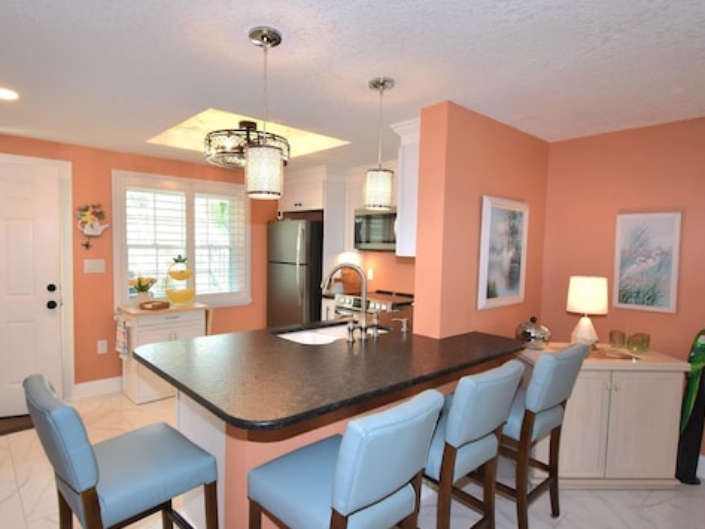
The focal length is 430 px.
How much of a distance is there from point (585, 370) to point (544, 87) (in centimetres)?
167

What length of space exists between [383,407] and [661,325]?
2.11m

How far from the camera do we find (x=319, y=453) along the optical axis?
1600mm

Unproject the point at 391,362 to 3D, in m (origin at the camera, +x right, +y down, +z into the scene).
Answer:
(0.17, 0.45, 1.95)

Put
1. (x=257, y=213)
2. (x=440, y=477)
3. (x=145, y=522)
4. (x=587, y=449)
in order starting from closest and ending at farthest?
(x=440, y=477) → (x=145, y=522) → (x=587, y=449) → (x=257, y=213)

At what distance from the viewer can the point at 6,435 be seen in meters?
3.01

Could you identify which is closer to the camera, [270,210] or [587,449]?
[587,449]

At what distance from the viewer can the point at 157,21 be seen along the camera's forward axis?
1.60m

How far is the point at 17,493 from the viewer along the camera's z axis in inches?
91.8

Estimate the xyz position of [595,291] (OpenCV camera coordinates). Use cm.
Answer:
(159, 18, 292)

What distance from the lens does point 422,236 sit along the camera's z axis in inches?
102

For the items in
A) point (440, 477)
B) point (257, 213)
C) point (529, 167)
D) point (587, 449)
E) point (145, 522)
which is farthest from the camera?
point (257, 213)

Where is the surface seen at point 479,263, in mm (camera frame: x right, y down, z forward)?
(794, -8, 2773)

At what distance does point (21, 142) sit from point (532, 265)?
4236mm

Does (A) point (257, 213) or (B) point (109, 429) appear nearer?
(B) point (109, 429)

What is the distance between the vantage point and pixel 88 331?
12.5 ft

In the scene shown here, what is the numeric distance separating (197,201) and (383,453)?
12.7ft

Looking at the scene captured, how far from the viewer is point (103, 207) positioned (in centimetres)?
384

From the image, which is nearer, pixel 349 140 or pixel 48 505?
pixel 48 505

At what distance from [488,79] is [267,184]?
1.25m

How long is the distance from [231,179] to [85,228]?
156 cm

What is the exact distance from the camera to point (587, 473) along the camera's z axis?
8.91ft

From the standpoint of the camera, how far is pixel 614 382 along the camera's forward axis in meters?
2.72
